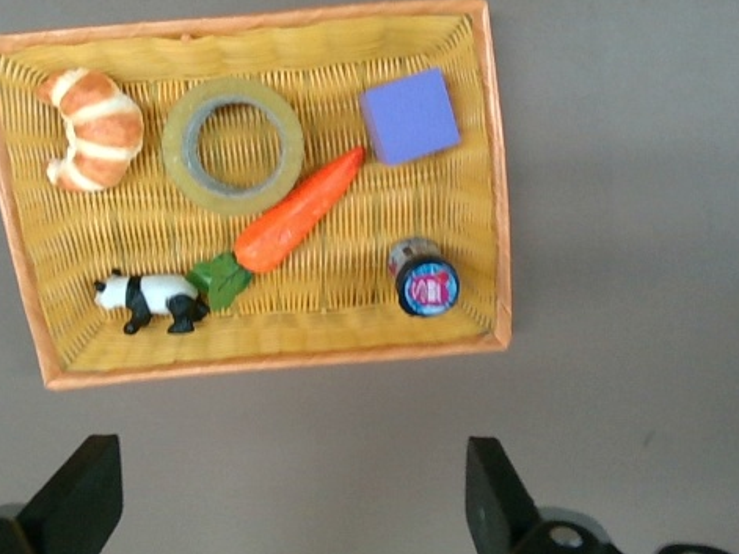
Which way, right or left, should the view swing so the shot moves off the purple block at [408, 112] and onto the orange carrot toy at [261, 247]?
Left
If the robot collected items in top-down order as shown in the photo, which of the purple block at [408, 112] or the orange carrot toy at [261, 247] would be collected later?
The orange carrot toy
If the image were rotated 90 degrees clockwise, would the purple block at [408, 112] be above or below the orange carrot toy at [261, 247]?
Below
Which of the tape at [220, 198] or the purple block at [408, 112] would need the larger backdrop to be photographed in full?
The tape
